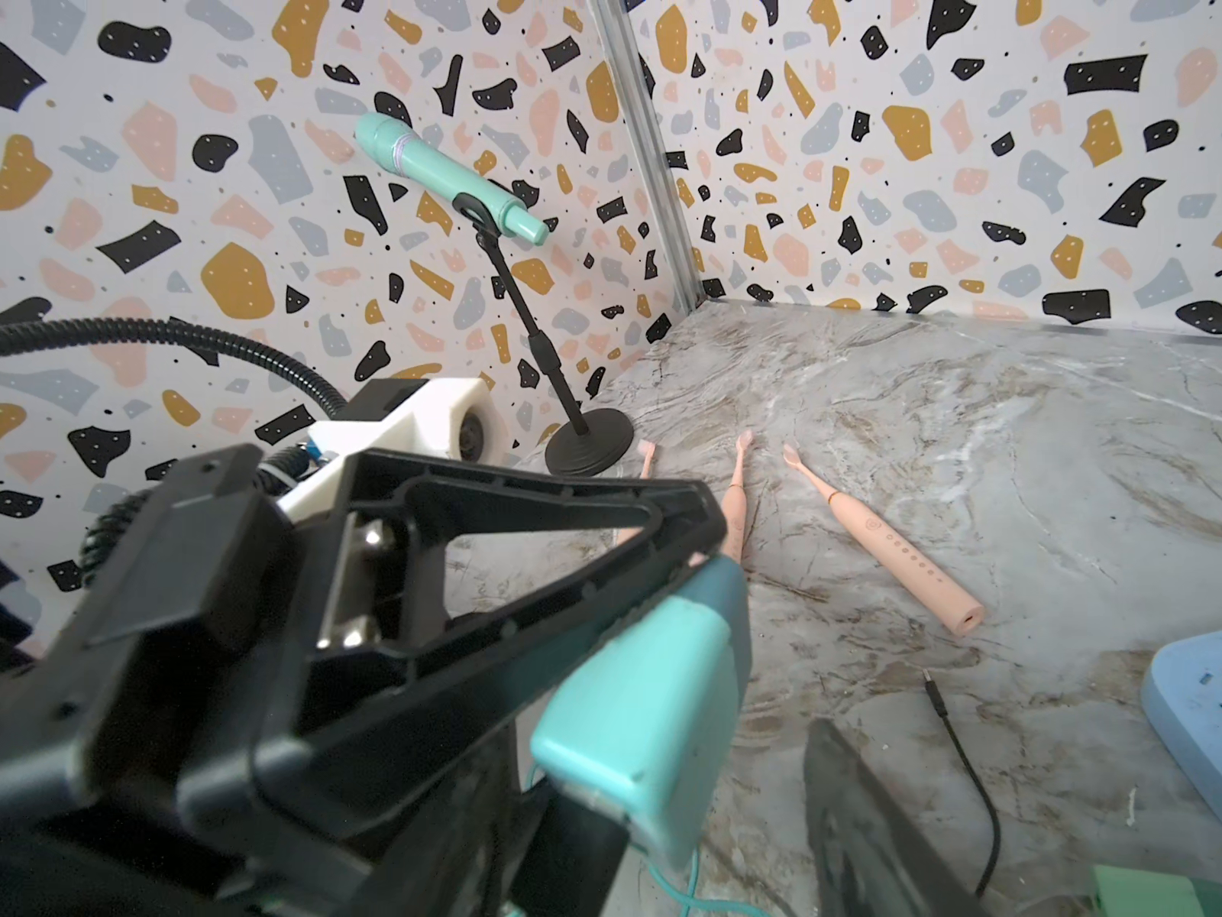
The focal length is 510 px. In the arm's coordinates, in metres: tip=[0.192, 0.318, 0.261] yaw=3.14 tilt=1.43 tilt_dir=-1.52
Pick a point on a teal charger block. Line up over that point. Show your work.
Teal charger block: pixel (632, 737)
Where the gripper would land: (663, 749)
Gap right in the image ~ 0.000 m
Gap up in the image ~ -0.005 m, after correcting for the viewing angle (in raw pixels, the point is above the landing spot)
Image right, in the arm's axes = (cos(yaw), sin(yaw)) = (cos(3.14), sin(3.14)) = (-1.000, 0.002)
Image up, in the arm's axes = (-sin(yaw), cos(yaw)) = (-0.002, -1.000)
Move = gap right * image right + gap up * image up = 0.000 * (-1.000, 0.002) + (-0.005) * (-0.002, -1.000) = (0.000, 0.005) m
New position = tip + move = (0.192, 0.318) + (0.000, 0.005) = (0.192, 0.323) m
Length of the move = sqrt(0.000**2 + 0.005**2) = 0.005 m
Lined up already (within 0.02 m)? 0.005 < 0.02, so yes
